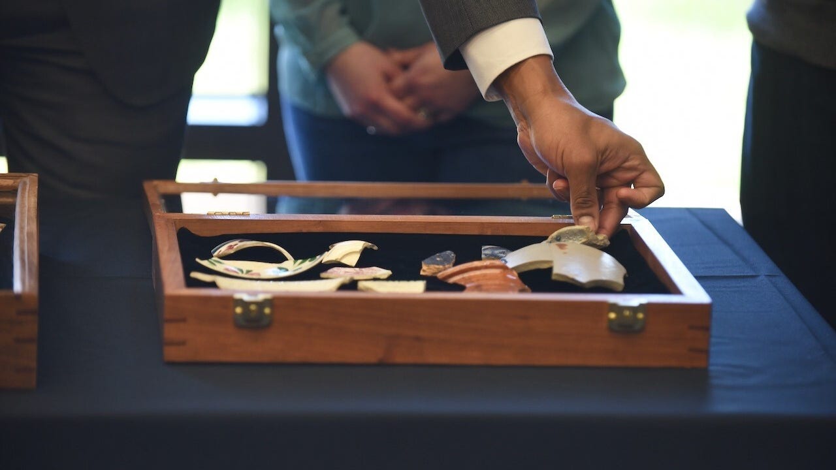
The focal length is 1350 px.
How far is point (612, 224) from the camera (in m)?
1.274
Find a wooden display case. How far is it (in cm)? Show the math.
Position in the image: (429, 314)
Edge pixels: (157, 268), (709, 310)
Apparent size = √((709 - 157)² + (310 - 268)²) = 554 px
Actual size ≈ 43.7 cm
Distance from the camera = focal length · actual size / apparent size = 1350 · 43.7 / 554 = 106.5 cm
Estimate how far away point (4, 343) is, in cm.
100.7
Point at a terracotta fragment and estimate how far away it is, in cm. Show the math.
Position in the image: (484, 277)
Edge pixels: (439, 273), (528, 286)
Apparent size = √((528 - 439)² + (286 - 273)²) = 90 px
Actual size ≈ 7.6 cm
Distance from the camera = focal length · actual size / apparent size = 1350 · 7.6 / 90 = 114.0 cm
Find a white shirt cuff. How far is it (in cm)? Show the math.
Position in the image: (502, 50)
Edge pixels: (471, 72), (542, 25)
Apparent size = √((542 - 471)² + (72 - 25)²) = 85 px
Actual size ≈ 7.9 cm
Distance from the camera = focal length · actual size / apparent size = 1350 · 7.9 / 85 = 125.5 cm
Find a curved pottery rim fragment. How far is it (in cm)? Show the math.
Position in the image: (255, 265)
Edge pixels: (194, 258), (315, 265)
Apparent size = √((315 - 194)² + (265 - 258)²) = 121 px
Actual size ≈ 10.5 cm
Distance from the camera = focal length · actual size / apparent size = 1350 · 10.5 / 121 = 117.1 cm
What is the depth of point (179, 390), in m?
1.026
